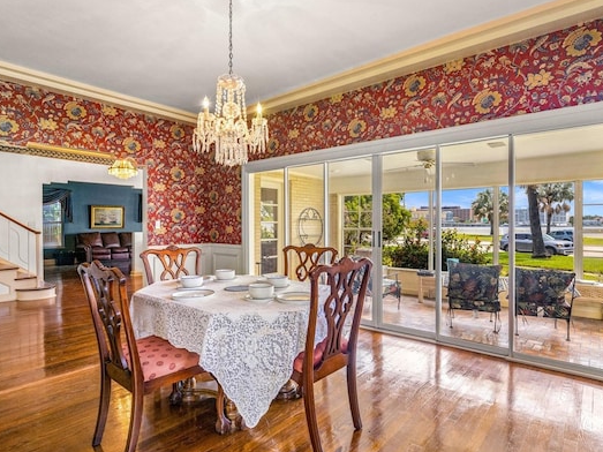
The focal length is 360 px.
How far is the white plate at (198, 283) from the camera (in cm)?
264.7
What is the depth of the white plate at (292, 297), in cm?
211.8
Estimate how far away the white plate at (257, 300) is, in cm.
206.1
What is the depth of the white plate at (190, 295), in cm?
216.8
